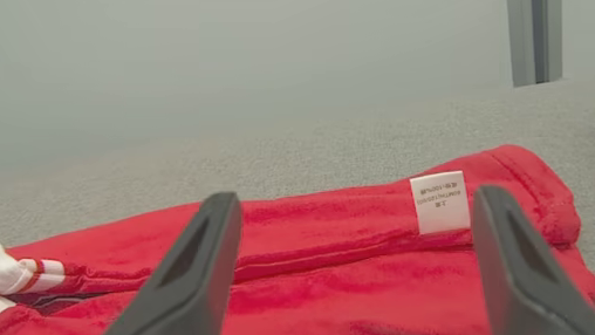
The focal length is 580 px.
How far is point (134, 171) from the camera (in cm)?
50.3
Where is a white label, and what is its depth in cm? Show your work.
Position in the image: (439, 198)
Edges: (435, 174), (445, 231)
Apparent size = sqrt((445 - 435)^2 + (231 - 174)^2) = 58 px
True size ≈ 2.9 cm
Depth = focal length * true size / apparent size = 580 * 2.9 / 58 = 29.0 cm
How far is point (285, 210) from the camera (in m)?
0.318
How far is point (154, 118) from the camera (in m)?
0.818
